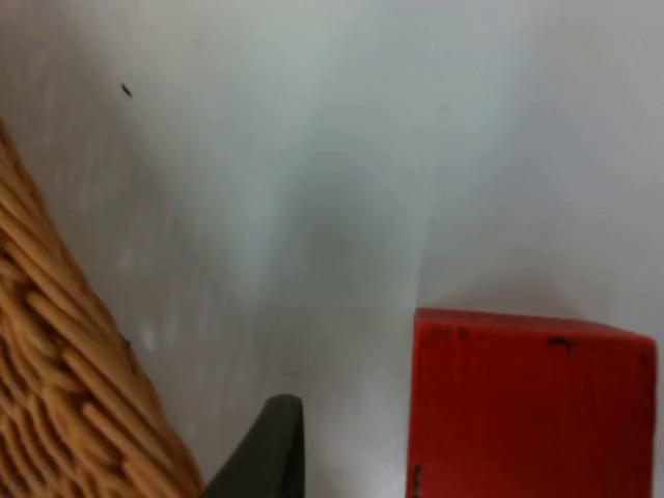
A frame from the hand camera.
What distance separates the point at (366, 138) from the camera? Seen from the camera, the point at (366, 138) lies at a depth of 182 mm.
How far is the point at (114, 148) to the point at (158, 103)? Measured point to point, the point at (114, 148) and the point at (158, 103) are 19 mm apart.
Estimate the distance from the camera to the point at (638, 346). Measured from the camera, the point at (638, 346) is 125 mm away.
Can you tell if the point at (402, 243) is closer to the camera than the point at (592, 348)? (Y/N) N.
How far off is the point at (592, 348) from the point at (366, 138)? As the crow flies, the point at (366, 138) to the point at (592, 348) is 88 mm.
